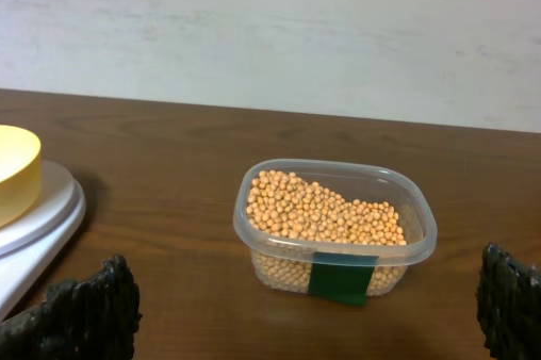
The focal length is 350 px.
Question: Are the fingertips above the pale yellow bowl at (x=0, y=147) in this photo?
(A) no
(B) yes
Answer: A

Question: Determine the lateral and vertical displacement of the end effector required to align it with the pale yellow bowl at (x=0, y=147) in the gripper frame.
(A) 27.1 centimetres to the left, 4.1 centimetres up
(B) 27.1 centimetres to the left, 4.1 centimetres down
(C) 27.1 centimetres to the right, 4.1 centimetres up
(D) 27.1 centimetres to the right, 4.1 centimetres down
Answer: B

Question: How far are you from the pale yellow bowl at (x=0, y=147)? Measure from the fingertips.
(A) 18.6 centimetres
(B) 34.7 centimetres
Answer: B

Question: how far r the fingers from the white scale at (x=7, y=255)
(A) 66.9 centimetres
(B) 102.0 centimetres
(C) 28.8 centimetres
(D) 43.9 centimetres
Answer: C

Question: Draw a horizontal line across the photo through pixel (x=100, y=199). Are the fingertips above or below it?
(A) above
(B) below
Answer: B

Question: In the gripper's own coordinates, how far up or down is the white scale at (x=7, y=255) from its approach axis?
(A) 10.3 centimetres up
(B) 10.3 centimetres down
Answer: B

